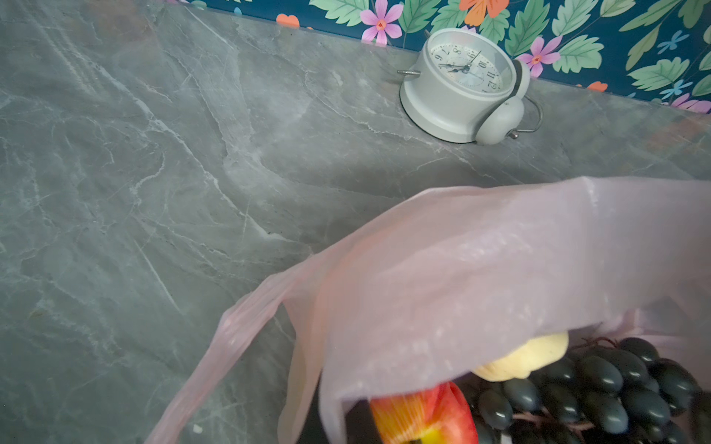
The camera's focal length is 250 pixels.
If you measured from the camera, would pixel (345, 53) or pixel (155, 98) be closer? Answer: pixel (155, 98)
i need the depth for the alarm clock at pixel (457, 84)
Give it in millimetres. Answer: 241mm
Farther one, pixel (105, 334) or pixel (374, 83)? Answer: pixel (374, 83)
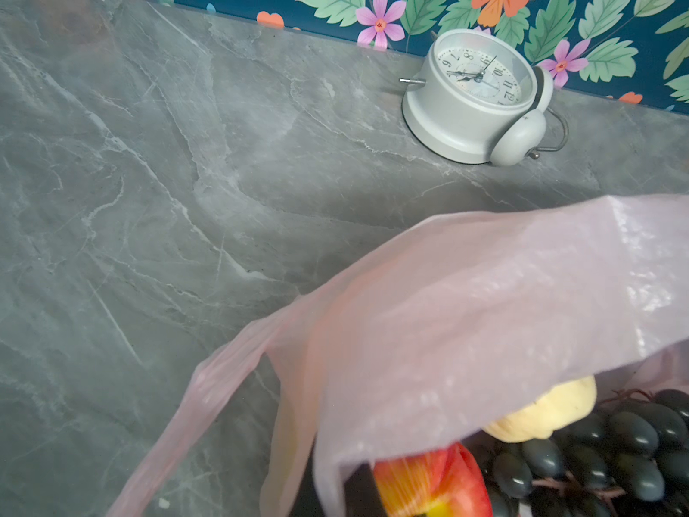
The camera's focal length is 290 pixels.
If you measured from the camera, would the white alarm clock at pixel (475, 94) or pixel (669, 409) be closer? Answer: pixel (669, 409)
i need the depth for pixel (24, 279)
Give it in millimetres. Answer: 175mm
Farther one, pixel (80, 489) or pixel (122, 75)? Answer: pixel (122, 75)
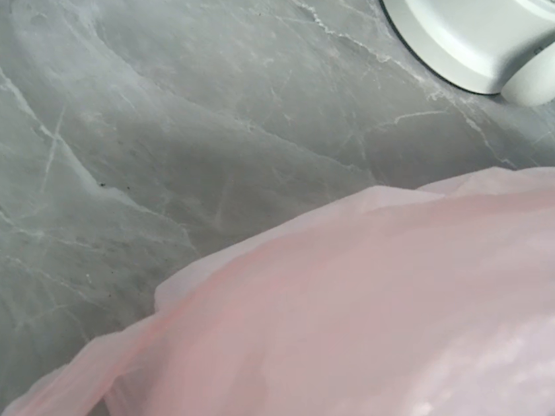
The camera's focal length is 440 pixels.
If you measured from the camera, would pixel (297, 55) or pixel (101, 313) be closer? Answer: pixel (101, 313)
i need the depth for pixel (396, 137)
Give it in millimetres. Answer: 248mm
Farther one, pixel (86, 54) or pixel (534, 19)? Answer: pixel (534, 19)
